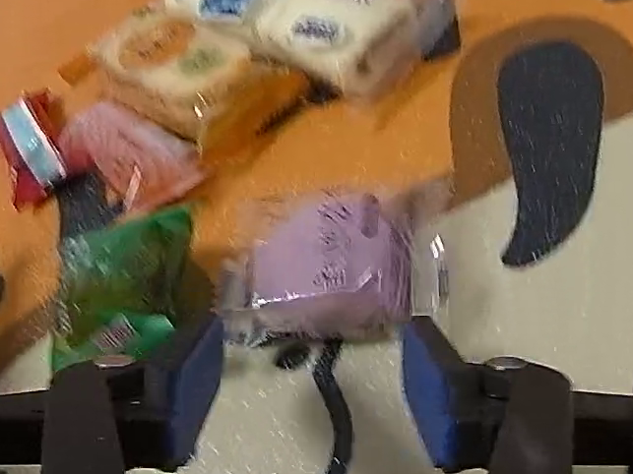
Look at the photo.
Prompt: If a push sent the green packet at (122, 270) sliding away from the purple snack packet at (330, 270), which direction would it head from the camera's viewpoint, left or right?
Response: left

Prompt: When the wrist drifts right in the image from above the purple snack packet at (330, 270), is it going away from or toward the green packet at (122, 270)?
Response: away from

